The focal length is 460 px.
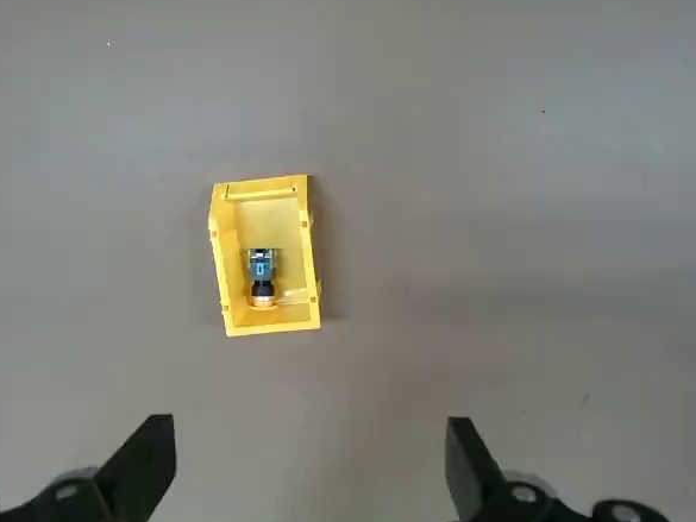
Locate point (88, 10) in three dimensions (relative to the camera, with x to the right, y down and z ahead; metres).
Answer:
(-0.308, -0.298, 0.545)

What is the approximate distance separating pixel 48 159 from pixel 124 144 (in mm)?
102

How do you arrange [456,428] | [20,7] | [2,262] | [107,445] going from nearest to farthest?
[456,428], [20,7], [2,262], [107,445]

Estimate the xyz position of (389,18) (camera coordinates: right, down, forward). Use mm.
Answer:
(49, -286, 550)

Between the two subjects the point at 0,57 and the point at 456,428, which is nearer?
the point at 456,428

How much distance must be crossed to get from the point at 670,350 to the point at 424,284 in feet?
1.16

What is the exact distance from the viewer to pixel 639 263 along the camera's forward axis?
23.99 inches

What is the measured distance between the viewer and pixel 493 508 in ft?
0.30

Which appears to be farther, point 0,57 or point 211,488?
point 211,488

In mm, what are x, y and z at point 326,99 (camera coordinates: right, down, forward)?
(-26, -197, 567)

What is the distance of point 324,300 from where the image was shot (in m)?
0.61

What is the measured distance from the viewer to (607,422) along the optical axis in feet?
2.14

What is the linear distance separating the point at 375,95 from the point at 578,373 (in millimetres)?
463

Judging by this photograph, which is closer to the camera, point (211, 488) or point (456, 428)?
point (456, 428)

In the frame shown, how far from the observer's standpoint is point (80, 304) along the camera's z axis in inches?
24.16

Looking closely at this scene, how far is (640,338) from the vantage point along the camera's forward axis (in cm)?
62.9

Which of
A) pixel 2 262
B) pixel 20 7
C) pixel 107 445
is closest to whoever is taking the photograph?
pixel 20 7

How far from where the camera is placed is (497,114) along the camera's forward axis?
572 mm

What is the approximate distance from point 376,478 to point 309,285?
33.2 centimetres

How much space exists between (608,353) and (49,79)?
80.7cm

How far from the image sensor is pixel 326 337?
625 mm

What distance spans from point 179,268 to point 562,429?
579 mm

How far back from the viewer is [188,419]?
0.65 m
